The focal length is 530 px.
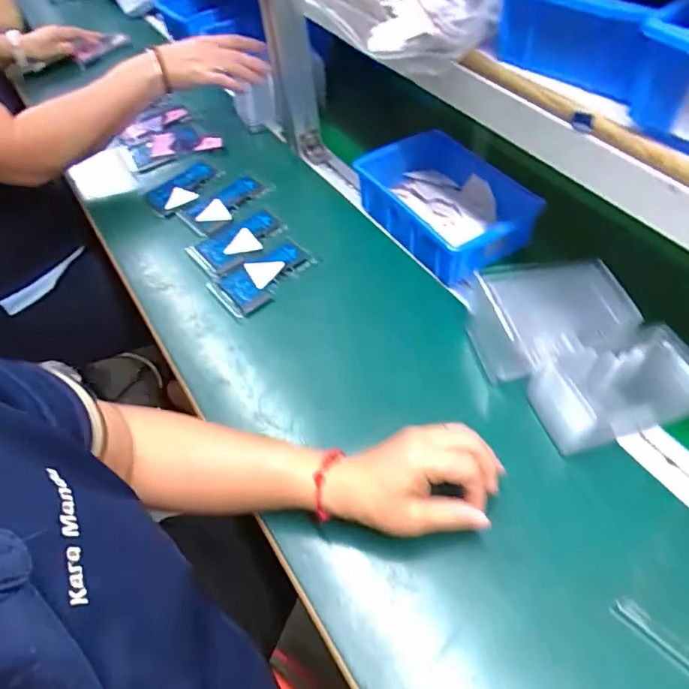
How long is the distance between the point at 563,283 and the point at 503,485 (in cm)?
19.5

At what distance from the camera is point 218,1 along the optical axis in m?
0.94

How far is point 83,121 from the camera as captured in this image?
2.326ft

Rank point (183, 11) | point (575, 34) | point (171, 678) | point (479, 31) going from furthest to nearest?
point (183, 11), point (479, 31), point (575, 34), point (171, 678)

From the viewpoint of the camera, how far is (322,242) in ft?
2.15

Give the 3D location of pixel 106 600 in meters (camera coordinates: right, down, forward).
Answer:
(-0.116, 0.125, 0.258)

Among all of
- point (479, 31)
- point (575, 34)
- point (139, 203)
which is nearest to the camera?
point (575, 34)

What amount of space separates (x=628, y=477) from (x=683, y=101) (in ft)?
0.97

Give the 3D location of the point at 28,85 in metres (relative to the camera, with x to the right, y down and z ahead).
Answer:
(-0.601, -0.491, 1.005)

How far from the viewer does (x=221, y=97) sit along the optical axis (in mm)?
835

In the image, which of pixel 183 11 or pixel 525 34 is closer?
pixel 525 34

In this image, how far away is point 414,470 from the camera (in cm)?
38.6

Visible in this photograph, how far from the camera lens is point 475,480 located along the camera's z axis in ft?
1.27

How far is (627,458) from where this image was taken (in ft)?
1.51

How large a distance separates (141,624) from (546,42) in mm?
453

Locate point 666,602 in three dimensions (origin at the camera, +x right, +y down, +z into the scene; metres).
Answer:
(0.239, 0.191, 0.392)

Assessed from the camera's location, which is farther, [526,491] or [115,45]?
[115,45]

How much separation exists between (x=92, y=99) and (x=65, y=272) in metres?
0.28

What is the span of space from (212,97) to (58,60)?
41.4 centimetres

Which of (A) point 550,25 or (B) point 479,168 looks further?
(B) point 479,168

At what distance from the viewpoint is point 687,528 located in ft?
1.38

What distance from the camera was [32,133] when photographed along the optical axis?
2.268 feet

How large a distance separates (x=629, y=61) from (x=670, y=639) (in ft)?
1.32
